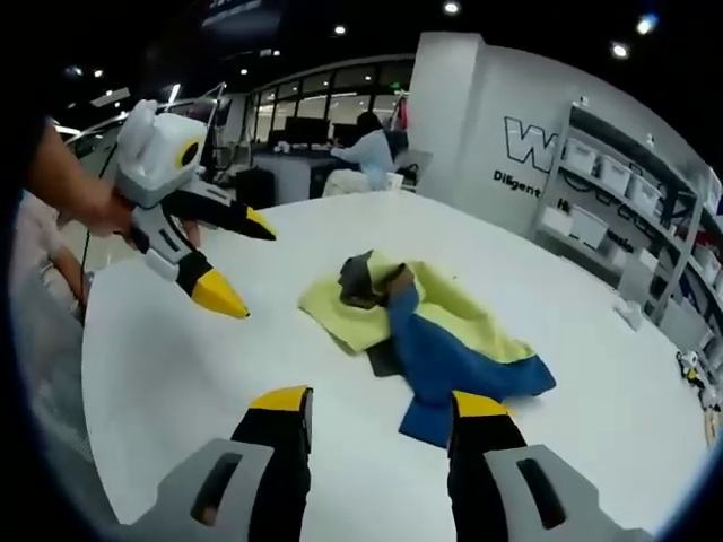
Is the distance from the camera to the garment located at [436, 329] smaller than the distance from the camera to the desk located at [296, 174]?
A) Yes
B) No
A)
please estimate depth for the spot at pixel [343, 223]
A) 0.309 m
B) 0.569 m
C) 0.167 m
B)
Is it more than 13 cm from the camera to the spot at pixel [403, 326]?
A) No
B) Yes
B)
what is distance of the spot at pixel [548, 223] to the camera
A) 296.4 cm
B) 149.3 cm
B)
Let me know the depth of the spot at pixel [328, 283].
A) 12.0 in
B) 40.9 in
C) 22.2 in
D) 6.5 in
A)
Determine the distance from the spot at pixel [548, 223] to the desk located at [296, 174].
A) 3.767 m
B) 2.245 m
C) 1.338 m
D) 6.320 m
B)
